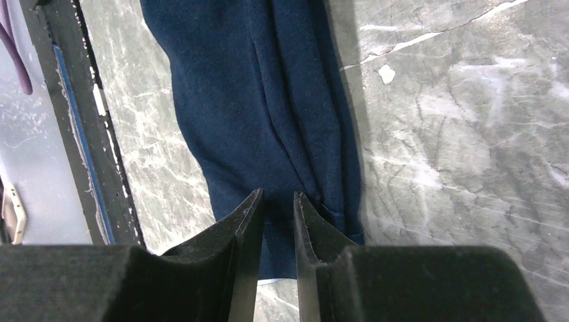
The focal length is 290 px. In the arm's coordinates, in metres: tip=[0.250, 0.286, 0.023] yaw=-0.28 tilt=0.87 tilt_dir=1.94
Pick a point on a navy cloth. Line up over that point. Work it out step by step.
Navy cloth: at (262, 103)
Going straight down, the gripper lands at: (283, 193)
Error right in the picture: about -0.011 m
Error up in the picture: about 0.046 m
Picture right, in the arm's axes = (cos(yaw), sin(yaw)) = (cos(-0.28), sin(-0.28)) = (0.961, -0.276)
Picture up, in the arm's axes = (-sin(yaw), cos(yaw)) = (0.276, 0.961)
Move = error right * picture right + error up * picture up = -0.011 * (0.961, -0.276) + 0.046 * (0.276, 0.961) = (0.002, 0.047) m
Target = tip + move = (0.250, 0.286) + (0.002, 0.047) = (0.252, 0.333) m
Distance to move = sqrt(0.002^2 + 0.047^2) = 0.047 m
Lined up already (within 0.02 m)? 0.047 >= 0.02, so no
